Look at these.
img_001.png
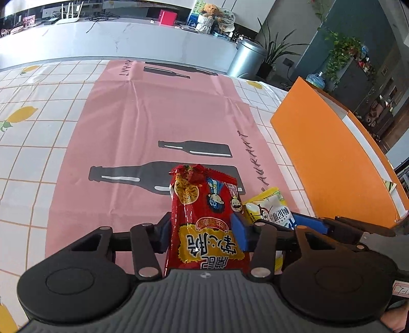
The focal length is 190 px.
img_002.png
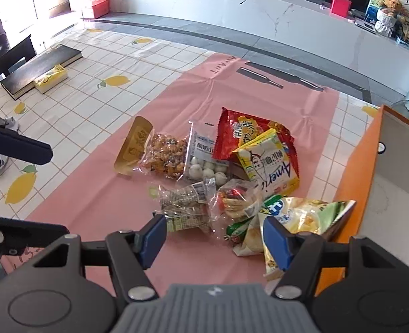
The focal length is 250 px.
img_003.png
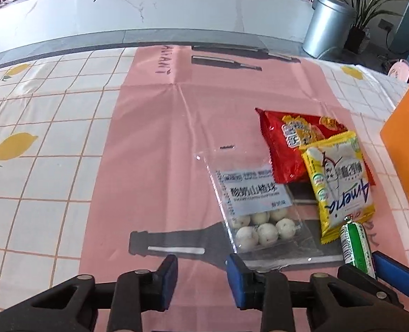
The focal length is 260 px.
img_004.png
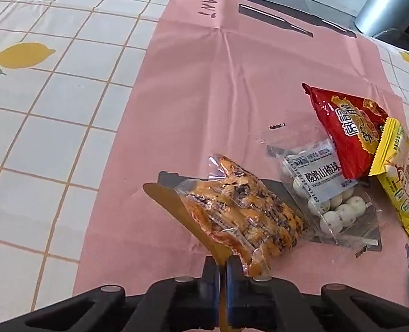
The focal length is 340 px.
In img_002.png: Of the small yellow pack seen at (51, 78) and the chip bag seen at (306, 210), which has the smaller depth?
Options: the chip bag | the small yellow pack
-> the chip bag
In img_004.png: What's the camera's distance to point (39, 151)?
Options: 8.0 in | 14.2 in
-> 8.0 in
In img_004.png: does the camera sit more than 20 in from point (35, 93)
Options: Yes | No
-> No
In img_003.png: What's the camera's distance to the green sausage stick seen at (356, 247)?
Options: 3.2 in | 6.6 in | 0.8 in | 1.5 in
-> 6.6 in
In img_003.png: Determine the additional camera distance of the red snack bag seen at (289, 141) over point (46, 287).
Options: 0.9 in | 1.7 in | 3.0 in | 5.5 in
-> 3.0 in
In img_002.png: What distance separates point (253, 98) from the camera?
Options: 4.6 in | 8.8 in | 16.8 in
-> 16.8 in
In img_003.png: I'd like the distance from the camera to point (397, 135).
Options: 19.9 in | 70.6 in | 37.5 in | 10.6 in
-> 10.6 in
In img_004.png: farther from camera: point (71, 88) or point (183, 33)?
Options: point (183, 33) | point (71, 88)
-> point (183, 33)
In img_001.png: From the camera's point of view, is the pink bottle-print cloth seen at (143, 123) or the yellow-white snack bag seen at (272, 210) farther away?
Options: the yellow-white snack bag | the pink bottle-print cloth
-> the pink bottle-print cloth
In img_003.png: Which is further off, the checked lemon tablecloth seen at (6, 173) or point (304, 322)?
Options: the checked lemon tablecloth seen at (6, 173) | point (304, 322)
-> the checked lemon tablecloth seen at (6, 173)
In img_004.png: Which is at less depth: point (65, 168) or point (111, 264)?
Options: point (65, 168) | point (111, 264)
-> point (111, 264)
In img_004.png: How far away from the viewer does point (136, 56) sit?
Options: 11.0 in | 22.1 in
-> 11.0 in
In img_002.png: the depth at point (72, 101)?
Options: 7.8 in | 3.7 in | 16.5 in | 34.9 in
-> 16.5 in
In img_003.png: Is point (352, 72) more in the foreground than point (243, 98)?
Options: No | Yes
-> No
